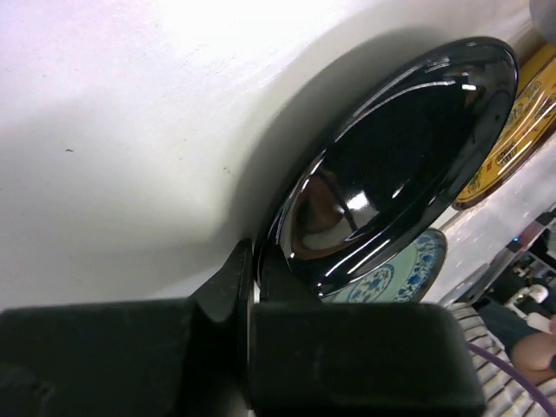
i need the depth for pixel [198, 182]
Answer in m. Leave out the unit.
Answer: 0.109
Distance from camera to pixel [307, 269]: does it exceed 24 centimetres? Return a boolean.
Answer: False
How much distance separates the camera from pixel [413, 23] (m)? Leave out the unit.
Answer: 0.119
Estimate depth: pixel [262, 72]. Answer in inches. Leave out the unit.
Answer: 3.8
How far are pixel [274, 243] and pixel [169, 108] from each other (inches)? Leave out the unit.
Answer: 2.7
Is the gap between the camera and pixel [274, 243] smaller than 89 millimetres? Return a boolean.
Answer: False
